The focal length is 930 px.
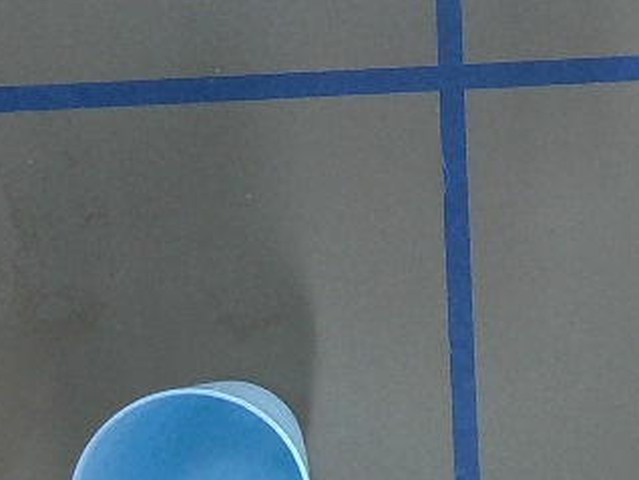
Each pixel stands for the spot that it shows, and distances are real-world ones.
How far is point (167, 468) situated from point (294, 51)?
0.171 meters

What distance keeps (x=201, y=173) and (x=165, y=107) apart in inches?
1.18

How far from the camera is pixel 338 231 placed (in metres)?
0.370

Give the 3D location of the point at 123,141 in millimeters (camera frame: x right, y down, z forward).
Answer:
(-78, -39, 375)

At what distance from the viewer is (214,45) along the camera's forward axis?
0.373m

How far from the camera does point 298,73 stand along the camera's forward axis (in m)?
0.370

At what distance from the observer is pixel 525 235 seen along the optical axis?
365 millimetres

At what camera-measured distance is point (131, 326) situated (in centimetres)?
37.6

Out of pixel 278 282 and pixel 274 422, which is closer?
pixel 274 422

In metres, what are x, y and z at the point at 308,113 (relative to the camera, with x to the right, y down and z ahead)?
(-0.004, -0.050, 0.370)

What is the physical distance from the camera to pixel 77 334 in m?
0.378

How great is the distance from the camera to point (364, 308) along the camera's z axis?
1.213 feet

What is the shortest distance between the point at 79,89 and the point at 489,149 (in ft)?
0.541

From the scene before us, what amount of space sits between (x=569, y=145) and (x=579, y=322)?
70 millimetres

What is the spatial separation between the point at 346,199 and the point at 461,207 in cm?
4.6

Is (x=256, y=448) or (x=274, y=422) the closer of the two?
(x=274, y=422)

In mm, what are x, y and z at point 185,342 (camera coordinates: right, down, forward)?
(-53, 41, 375)

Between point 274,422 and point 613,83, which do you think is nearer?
point 274,422

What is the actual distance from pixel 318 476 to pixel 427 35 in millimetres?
182

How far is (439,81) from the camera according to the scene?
0.366 m

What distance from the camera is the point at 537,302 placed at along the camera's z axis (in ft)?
1.196
